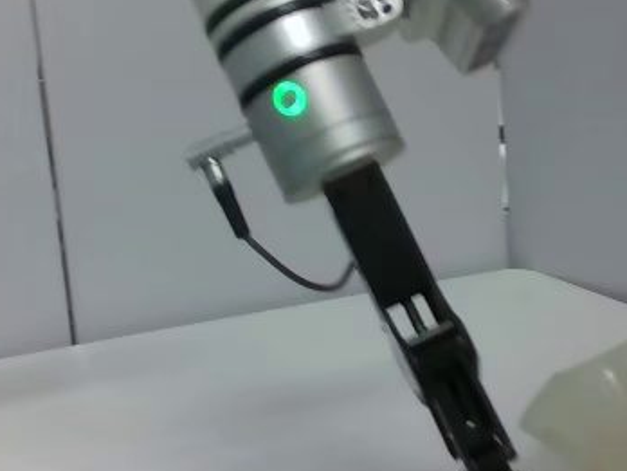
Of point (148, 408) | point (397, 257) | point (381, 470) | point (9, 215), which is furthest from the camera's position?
point (9, 215)

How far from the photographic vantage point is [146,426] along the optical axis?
70.8 cm

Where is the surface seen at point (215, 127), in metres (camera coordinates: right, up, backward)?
(-0.083, 0.091, -0.919)

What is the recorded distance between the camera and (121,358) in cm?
85.8

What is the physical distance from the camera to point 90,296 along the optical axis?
2.996 ft

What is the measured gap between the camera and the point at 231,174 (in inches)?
36.82

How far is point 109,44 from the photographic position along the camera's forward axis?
876 mm

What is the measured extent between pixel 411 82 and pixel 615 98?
0.188 m

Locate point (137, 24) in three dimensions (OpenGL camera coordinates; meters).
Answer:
(-0.142, 0.171, -0.879)

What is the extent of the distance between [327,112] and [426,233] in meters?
0.600

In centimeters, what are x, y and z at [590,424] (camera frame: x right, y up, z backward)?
(13.5, -9.2, -54.0)

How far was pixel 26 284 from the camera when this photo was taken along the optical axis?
894mm

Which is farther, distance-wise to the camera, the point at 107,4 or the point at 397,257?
the point at 107,4

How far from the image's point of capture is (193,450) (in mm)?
665

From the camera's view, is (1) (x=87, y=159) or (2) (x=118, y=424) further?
(1) (x=87, y=159)

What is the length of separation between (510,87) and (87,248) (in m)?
0.404

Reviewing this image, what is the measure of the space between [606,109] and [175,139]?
1.165ft

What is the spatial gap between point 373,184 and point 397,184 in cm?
56.4

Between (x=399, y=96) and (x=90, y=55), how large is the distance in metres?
0.274

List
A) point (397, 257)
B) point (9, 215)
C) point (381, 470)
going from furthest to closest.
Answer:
point (9, 215)
point (381, 470)
point (397, 257)

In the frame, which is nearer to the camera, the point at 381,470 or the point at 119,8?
the point at 381,470

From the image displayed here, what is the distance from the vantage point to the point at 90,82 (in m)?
0.878

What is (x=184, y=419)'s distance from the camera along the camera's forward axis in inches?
28.10
